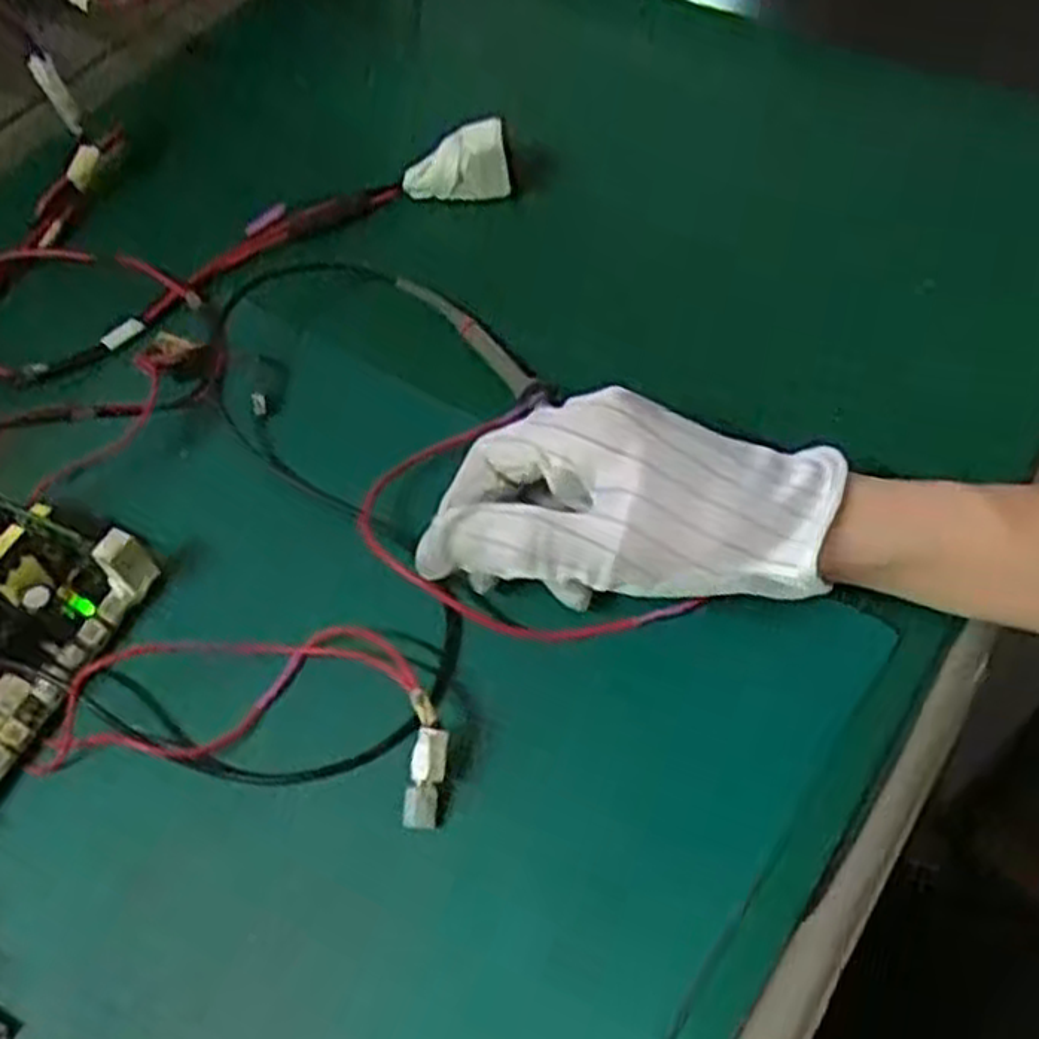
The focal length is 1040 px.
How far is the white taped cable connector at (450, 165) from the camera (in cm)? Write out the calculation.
Opposite edges: (401, 185), (511, 185)
Real size ≈ 5.7 cm
Size in pixels = 511 - 401 = 110 px
Depth = focal length × real size / size in pixels = 1040 × 5.7 / 110 = 53.9 cm
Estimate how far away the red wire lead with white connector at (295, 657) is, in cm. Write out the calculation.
Opposite edges: (70, 683), (448, 736)
Real size ≈ 13.5 cm
Size in pixels = √((448 - 70)² + (736 - 683)²) = 382 px
Depth = focal length × real size / size in pixels = 1040 × 13.5 / 382 = 36.8 cm
